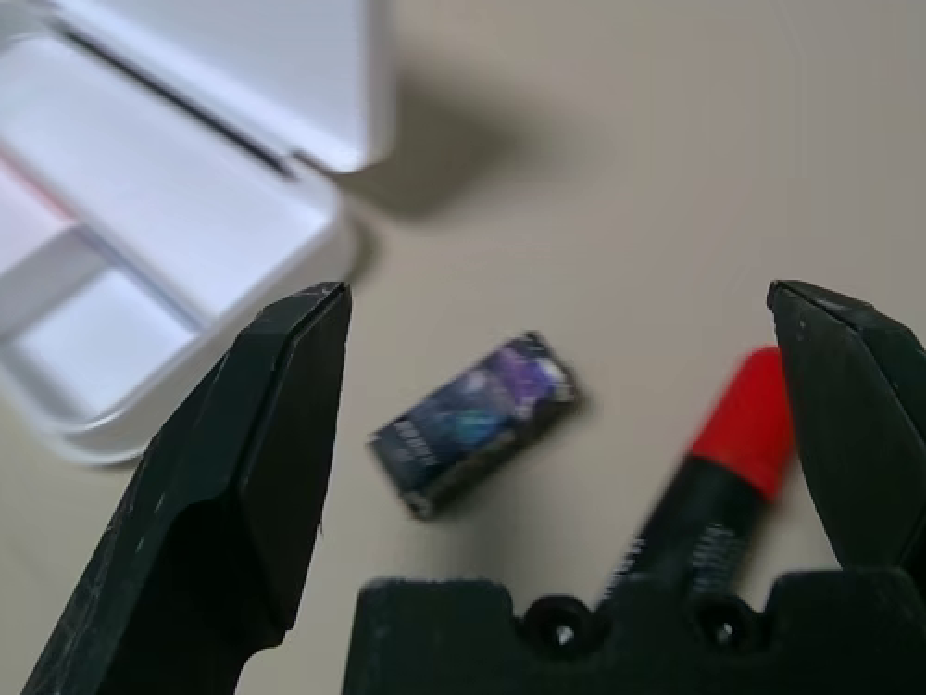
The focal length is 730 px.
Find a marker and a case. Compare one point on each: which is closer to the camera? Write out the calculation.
Marker: pixel (689, 545), depth ≈ 12.1 cm
Case: pixel (137, 119), depth ≈ 22.2 cm
Compare the depths: 12.1 < 22.2
Closer to the camera: marker
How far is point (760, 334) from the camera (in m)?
0.164
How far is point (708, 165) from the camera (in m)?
0.198
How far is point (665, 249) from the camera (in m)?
0.181
